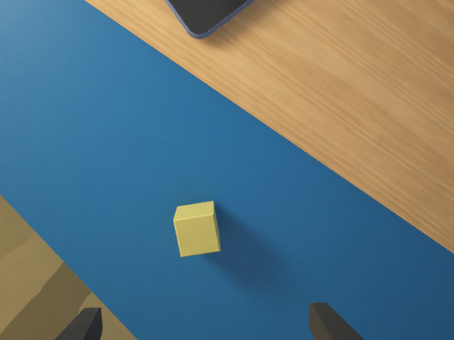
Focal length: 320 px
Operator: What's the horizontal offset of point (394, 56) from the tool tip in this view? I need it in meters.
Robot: right by 0.133 m
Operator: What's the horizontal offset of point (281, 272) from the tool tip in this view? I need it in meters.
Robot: right by 0.062 m
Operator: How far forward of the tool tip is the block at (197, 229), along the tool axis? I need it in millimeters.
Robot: 105 mm
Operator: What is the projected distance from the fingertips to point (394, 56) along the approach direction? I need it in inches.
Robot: 5.2 in
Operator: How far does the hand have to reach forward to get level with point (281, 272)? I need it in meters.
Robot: 0.130 m
